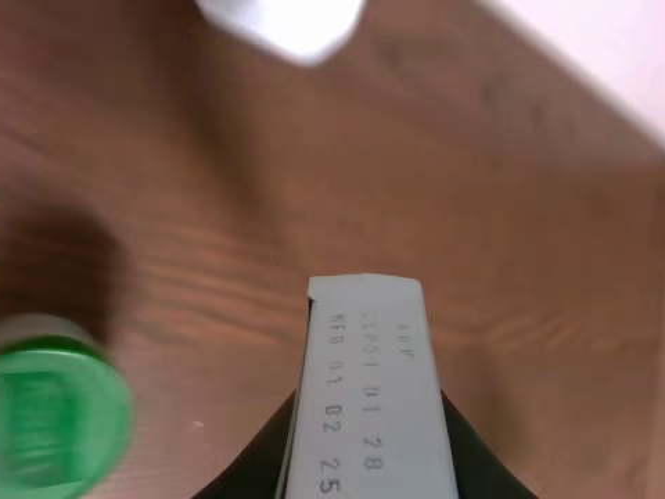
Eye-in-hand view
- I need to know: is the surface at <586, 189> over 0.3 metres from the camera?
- Yes
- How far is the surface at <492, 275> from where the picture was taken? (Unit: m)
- 0.459 metres, roughly.
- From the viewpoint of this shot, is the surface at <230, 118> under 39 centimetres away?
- Yes
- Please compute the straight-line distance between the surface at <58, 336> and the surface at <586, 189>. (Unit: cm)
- About 59.0 centimetres, straight-line.
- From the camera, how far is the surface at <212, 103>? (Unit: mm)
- About 290 millimetres from the camera.
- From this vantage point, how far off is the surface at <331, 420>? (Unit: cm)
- 7.1 centimetres, roughly.
